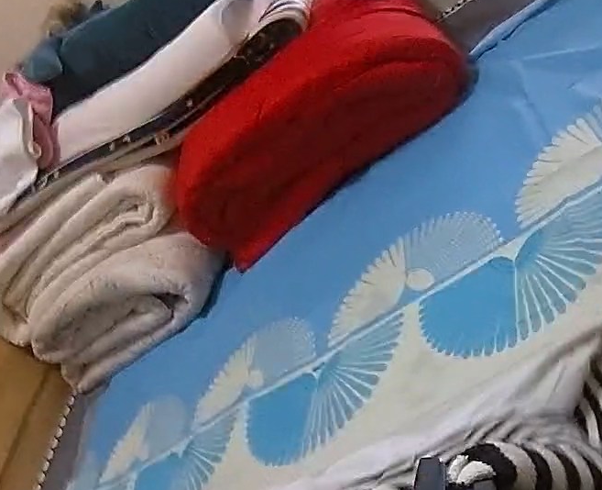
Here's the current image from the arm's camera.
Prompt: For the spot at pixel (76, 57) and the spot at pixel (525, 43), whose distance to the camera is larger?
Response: spot at pixel (76, 57)

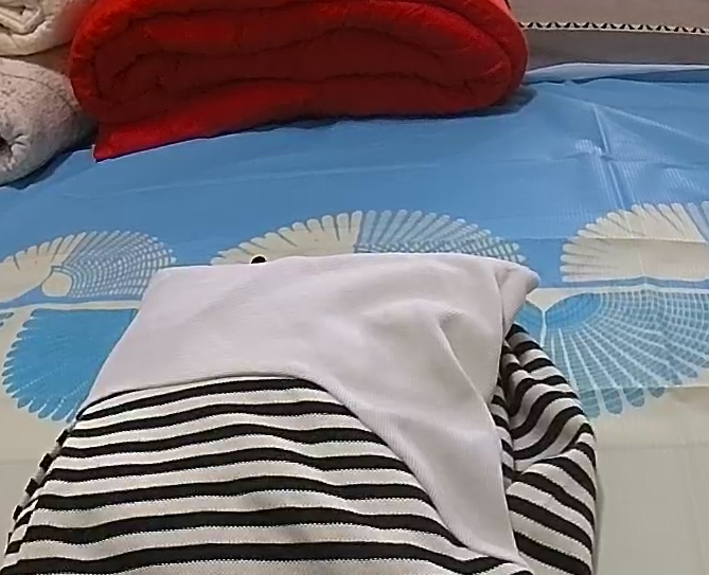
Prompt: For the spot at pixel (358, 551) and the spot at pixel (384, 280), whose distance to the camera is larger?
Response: spot at pixel (384, 280)

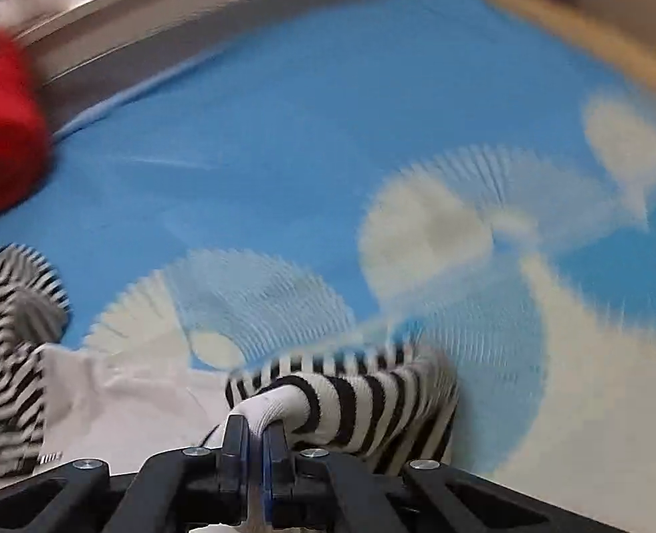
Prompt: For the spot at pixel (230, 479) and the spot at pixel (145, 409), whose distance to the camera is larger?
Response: spot at pixel (145, 409)

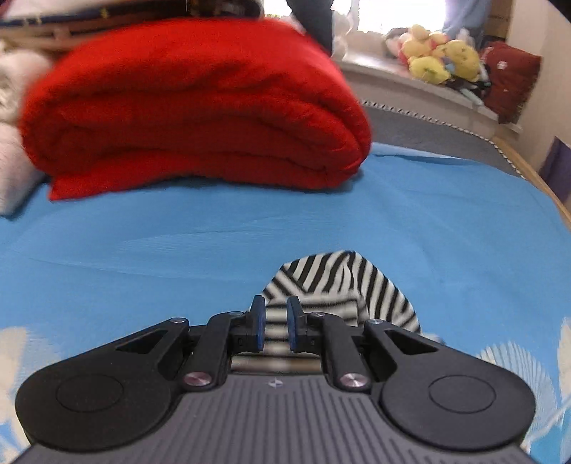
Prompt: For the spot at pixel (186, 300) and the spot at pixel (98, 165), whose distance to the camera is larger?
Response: spot at pixel (98, 165)

